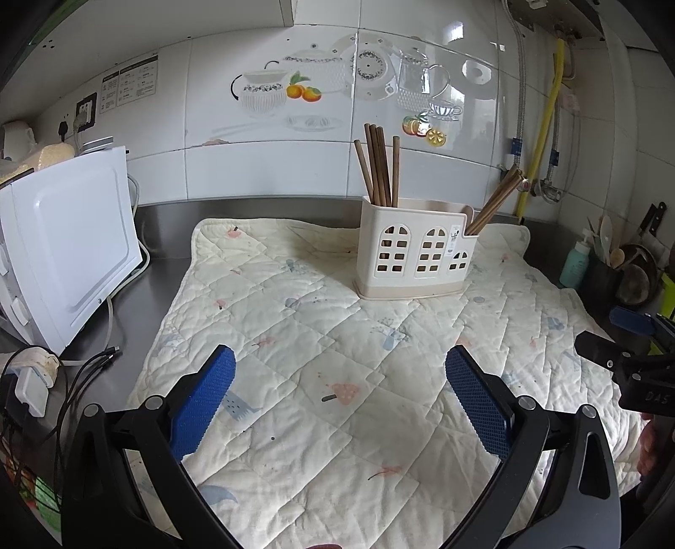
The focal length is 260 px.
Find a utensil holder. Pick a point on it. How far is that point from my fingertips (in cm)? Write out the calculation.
Where the fingertips would meet: at (340, 341), depth ≈ 13.1 cm
Utensil holder: at (416, 250), depth ≈ 35.9 cm
Ahead = object depth - fingertip depth = 35.9 - 13.1 = 22.8 cm
Right of the fingertips ≈ 10.8 cm
Down from the fingertips ≈ -6.7 cm
Distance = √(ahead² + right² + down²) = √(22.8² + 10.8² + (-6.7)²) = 26.1 cm
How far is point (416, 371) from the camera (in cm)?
26.7
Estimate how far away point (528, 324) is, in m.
0.34
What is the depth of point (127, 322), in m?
0.30
